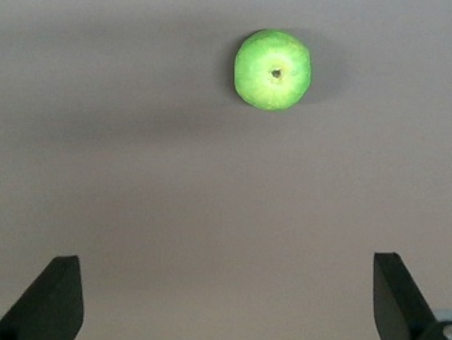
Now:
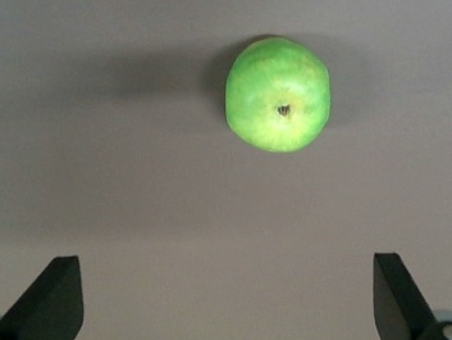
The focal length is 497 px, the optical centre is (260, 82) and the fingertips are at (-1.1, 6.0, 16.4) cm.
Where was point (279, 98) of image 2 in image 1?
[272, 64]
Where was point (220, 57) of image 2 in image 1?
[231, 46]
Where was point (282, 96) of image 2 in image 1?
[274, 63]
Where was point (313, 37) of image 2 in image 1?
[299, 31]
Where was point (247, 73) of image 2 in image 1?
[250, 47]
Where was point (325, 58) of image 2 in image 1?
[308, 44]
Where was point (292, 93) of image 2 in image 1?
[282, 60]
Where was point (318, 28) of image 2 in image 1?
[302, 24]
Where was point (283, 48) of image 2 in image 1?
[275, 32]
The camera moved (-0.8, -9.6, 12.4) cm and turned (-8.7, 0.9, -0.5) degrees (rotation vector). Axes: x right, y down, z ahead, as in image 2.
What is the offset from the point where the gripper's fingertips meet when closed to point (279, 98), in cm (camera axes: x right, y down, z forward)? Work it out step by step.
Same point in image 1: (272, 64)
Lens distortion: small
Without the rotation = (272, 64) rotated by (8.7, -0.9, 0.5) degrees = (265, -12)
Shift in y = -12 - 98 = -110 px
Pixels from centre = -12 - 82 = -94 px
Depth = (focal length × move down - pixels from centre × move ahead) / shift = (497 × (-9.6) - (-94) × 12.4) / (-110) = (-4771.2 - (-1165.6)) / (-110) = -3605.6 / (-110) = 32.8 cm
Right of the camera = (x - centre x) × depth / focal length = (279 - 260) × 32.8 / 497 = 1.3 cm
Down from the camera = (y - centre y) × depth / focal length = (98 - 82) × 32.8 / 497 = 1.1 cm
Offset = (right, down, depth) - fingertips = (1.3, 1.1, 32.8) - (-1.1, 6.0, 16.4) = (2.4, -4.9, 16.4) cm
Would the fingertips close on that exact spot? no
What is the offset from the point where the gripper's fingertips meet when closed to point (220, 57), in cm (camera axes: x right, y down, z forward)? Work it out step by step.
Same point in image 1: (231, 46)
Lens distortion: small
Without the rotation = (231, 46) rotated by (8.7, -0.9, 0.5) degrees = (223, -32)
Shift in y = -32 - 57 = -89 px
Pixels from centre = -32 - 82 = -114 px
Depth = (focal length × move down - pixels from centre × move ahead) / shift = (497 × (-9.6) - (-114) × 12.4) / (-89) = (-4771.2 - (-1413.6)) / (-89) = -3357.6 / (-89) = 37.7 cm
Right of the camera = (x - centre x) × depth / focal length = (220 - 260) × 37.7 / 497 = -3.0 cm
Down from the camera = (y - centre y) × depth / focal length = (57 - 82) × 37.7 / 497 = -1.9 cm
Offset = (right, down, depth) - fingertips = (-3.0, -1.9, 37.7) - (-1.1, 6.0, 16.4) = (-1.9, -7.9, 21.3) cm
Would the fingertips close on that exact spot? no
